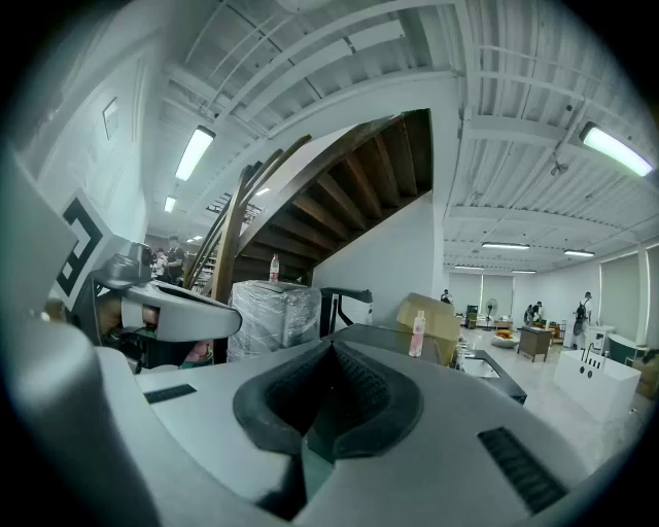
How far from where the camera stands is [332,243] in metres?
2.22

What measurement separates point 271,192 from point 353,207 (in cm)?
93.9

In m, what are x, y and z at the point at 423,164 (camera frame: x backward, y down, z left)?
(-1.422, -1.134, -1.019)

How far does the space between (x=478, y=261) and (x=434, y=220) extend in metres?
3.70

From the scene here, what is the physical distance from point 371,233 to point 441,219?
4.253 feet

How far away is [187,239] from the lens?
3561 mm

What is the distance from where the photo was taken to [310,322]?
3.692 feet

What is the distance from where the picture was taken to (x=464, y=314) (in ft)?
14.33

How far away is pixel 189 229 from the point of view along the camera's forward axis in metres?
3.60

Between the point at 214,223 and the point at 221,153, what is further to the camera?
the point at 214,223

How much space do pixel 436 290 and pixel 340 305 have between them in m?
1.31

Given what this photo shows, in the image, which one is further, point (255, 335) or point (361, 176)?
point (361, 176)

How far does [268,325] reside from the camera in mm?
950

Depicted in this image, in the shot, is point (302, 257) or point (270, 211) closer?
point (270, 211)

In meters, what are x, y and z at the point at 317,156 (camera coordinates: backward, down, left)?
(-1.088, -0.859, 0.120)

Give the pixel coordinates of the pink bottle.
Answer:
[419, 335]

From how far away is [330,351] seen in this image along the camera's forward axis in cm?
10.0

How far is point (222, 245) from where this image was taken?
1387 millimetres
